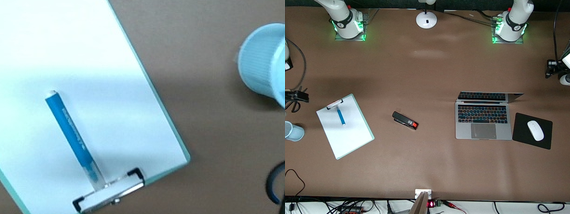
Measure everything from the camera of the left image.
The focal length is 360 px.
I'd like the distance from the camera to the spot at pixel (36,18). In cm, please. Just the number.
40.6
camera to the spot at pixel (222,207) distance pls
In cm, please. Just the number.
46.4
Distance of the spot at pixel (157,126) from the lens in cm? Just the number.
43.6
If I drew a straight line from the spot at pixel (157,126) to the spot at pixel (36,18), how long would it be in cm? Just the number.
18.6
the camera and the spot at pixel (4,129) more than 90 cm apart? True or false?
False
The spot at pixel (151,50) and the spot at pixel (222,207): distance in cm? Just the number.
22.0
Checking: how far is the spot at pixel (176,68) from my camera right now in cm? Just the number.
42.8
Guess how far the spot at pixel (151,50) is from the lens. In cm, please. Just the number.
42.3
